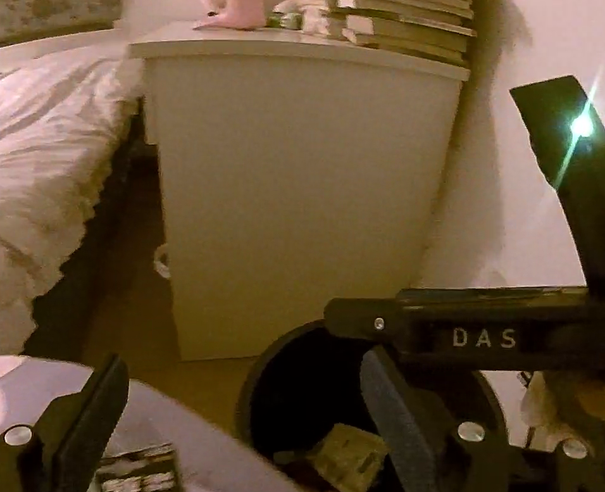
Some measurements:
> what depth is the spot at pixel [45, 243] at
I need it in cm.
64 cm
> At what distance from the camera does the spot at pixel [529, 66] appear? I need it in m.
0.53 m
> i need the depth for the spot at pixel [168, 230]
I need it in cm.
72 cm
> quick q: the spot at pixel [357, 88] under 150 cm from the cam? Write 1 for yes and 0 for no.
1
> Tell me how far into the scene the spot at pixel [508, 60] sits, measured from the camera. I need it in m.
0.57 m
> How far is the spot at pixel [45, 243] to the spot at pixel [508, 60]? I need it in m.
0.93 m
